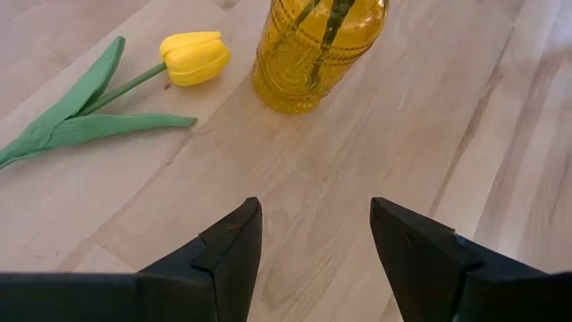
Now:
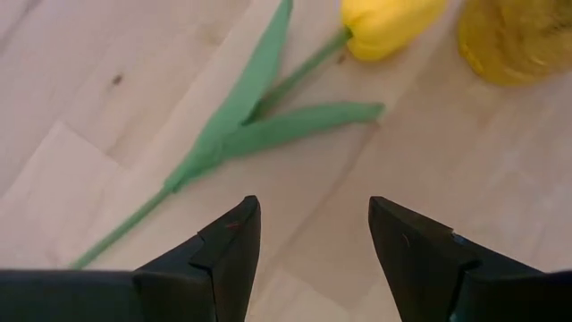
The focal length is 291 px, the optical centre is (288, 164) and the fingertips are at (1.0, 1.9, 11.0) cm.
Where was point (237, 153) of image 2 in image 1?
[63, 141]
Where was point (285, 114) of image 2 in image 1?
[109, 114]
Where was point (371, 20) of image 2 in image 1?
[174, 53]
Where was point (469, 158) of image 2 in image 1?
[261, 161]
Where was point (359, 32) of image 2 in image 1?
[169, 62]
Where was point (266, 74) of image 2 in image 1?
[97, 83]
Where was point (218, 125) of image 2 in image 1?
[48, 117]
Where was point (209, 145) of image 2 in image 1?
[37, 132]
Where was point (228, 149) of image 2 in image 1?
[55, 137]
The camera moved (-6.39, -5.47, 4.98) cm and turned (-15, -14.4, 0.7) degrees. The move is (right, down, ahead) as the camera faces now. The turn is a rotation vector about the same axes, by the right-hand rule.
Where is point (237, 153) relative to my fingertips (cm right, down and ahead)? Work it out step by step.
Same point in image 1: (63, 141)
Lens distortion: small
With the camera's turn undone = (63, 141) rotated by (15, 14.4, -0.7) degrees = (154, 72)
Parallax in x = 154 - 237 = -83 px
Pixels from centre = 154 - 288 = -134 px
Depth = (focal length * move right - pixels from centre * move ahead) / parallax = (291 * (-6.39) - (-134) * 4.98) / (-83) = (-1859.49 - (-667.32)) / (-83) = -1192.17 / (-83) = 14.4 cm
Right of the camera = (x - centre x) * depth / focal length = (237 - 288) * 14.4 / 291 = -2.5 cm
Down from the camera = (y - centre y) * depth / focal length = (153 - 164) * 14.4 / 291 = -0.5 cm
From the fingertips = (right, down, depth) - fingertips = (-2.5, -0.5, 14.4) - (1.0, 1.9, 11.0) = (-3.5, -2.4, 3.4) cm
Would the fingertips close on that exact spot? no
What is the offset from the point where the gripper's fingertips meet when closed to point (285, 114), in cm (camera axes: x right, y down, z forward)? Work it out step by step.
Same point in image 1: (109, 114)
Lens distortion: small
With the camera's turn undone = (109, 114) rotated by (15, 14.4, -0.7) degrees = (188, 42)
Parallax in x = 188 - 285 = -97 px
Pixels from centre = 188 - 288 = -100 px
Depth = (focal length * move right - pixels from centre * move ahead) / parallax = (291 * (-6.39) - (-100) * 4.98) / (-97) = (-1859.49 - (-498)) / (-97) = -1361.49 / (-97) = 14.0 cm
Right of the camera = (x - centre x) * depth / focal length = (285 - 288) * 14.0 / 291 = -0.1 cm
Down from the camera = (y - centre y) * depth / focal length = (114 - 164) * 14.0 / 291 = -2.4 cm
From the fingertips = (right, down, depth) - fingertips = (-0.1, -2.4, 14.0) - (1.0, 1.9, 11.0) = (-1.1, -4.3, 3.0) cm
Would the fingertips close on that exact spot? no
